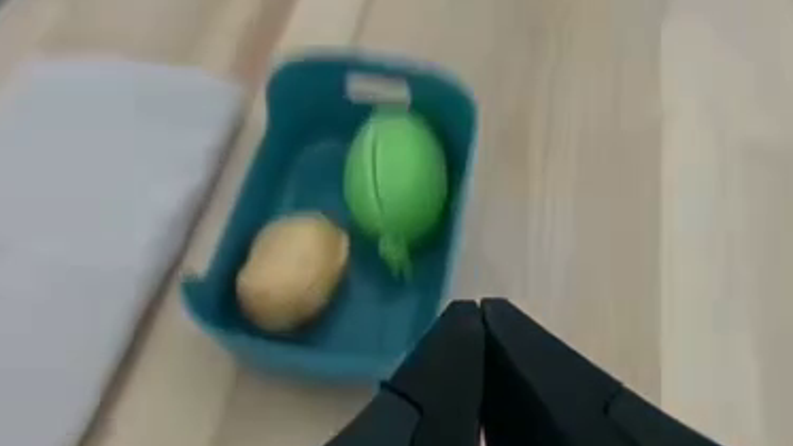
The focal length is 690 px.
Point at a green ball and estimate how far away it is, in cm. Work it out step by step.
Pixel: (394, 166)
Edge pixels: (364, 232), (429, 127)
Size in pixels = sqrt((429 - 364)**2 + (232 - 127)**2) = 123 px
Actual size ~ 5.9 cm
Distance from the camera = focal length * actual size / size in pixels = 690 * 5.9 / 123 = 33.1 cm
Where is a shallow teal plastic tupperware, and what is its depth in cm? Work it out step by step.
Pixel: (328, 88)
Edge pixels: (278, 369), (411, 63)
Size in pixels = sqrt((411 - 278)**2 + (369 - 63)**2) = 334 px
Actual size ~ 15.4 cm
Distance from the camera = focal length * actual size / size in pixels = 690 * 15.4 / 334 = 31.8 cm
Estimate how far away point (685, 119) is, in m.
0.394
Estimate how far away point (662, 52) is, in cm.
42.5
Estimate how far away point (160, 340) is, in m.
0.303
